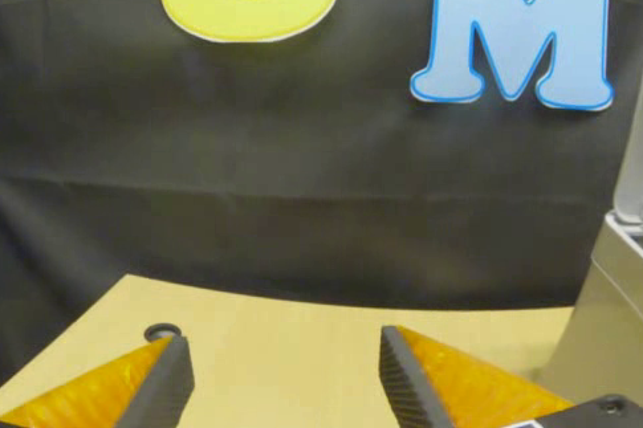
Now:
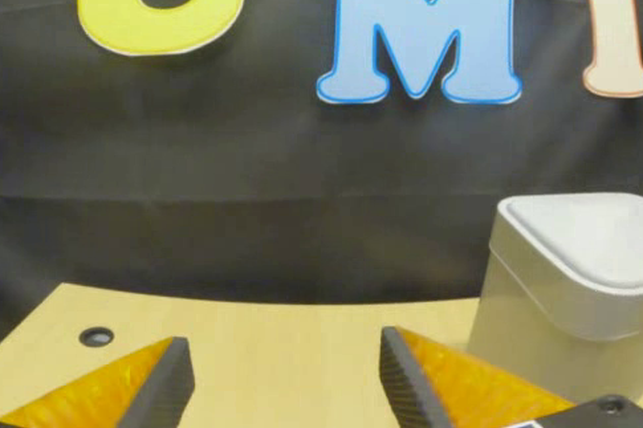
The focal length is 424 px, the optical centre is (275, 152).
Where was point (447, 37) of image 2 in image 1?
[543, 39]
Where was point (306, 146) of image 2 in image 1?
[396, 144]
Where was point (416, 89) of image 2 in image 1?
[511, 91]
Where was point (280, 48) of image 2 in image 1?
[372, 41]
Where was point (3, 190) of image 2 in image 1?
[72, 176]
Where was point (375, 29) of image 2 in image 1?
[473, 27]
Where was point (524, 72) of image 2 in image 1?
[615, 78]
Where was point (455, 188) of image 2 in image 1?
[544, 195]
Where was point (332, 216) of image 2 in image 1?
[418, 219]
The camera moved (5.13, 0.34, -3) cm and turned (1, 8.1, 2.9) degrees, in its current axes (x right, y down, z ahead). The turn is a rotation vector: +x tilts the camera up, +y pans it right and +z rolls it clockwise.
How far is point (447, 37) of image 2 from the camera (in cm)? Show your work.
Match in image 1: (543, 39)
Lens distortion: too large to triangulate
Depth by eye ≈ 70.9 cm
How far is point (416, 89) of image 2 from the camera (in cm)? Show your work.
Match in image 1: (511, 91)
Lens distortion: too large to triangulate
Depth by eye ≈ 72.6 cm
